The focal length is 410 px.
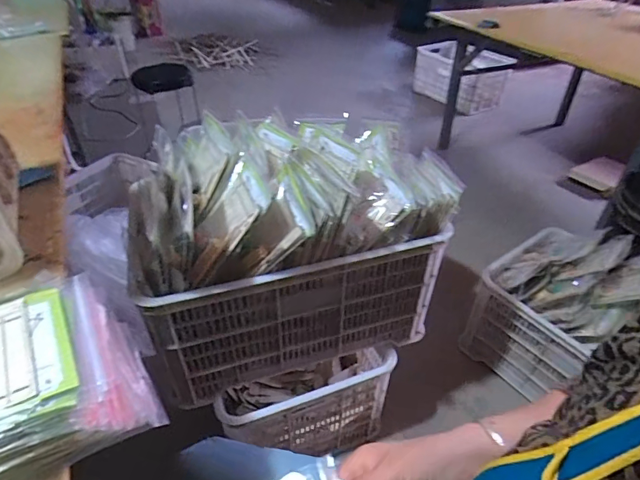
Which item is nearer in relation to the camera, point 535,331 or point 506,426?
point 506,426

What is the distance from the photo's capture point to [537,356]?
1.115 metres

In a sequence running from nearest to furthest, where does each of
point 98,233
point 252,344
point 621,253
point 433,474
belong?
1. point 433,474
2. point 252,344
3. point 621,253
4. point 98,233

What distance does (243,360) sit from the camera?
0.806 metres

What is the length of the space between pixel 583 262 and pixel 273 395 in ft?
2.959

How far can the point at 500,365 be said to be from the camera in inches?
48.50

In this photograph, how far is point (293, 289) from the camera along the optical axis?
0.742 meters

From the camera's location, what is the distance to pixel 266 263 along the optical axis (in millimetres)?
676

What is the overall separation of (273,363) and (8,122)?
85.0 cm

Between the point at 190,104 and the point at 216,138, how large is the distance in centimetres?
169.2

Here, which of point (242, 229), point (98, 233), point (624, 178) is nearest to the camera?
point (242, 229)

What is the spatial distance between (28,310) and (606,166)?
253.3 centimetres

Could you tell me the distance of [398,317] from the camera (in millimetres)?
905

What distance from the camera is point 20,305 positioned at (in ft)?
1.330

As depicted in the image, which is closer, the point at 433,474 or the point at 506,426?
the point at 433,474

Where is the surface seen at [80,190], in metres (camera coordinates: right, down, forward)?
(-0.927, -0.193, 1.581)

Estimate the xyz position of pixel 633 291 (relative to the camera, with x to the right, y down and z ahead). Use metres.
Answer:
(0.766, 0.127, 1.000)

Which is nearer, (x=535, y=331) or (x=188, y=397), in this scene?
(x=188, y=397)

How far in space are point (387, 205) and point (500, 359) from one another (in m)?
0.766

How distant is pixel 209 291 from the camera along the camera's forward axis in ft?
2.207

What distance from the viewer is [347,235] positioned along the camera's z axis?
0.726m

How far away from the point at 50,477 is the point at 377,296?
1.991 feet

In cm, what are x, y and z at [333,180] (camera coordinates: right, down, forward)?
(2.3, -9.9, 67.9)
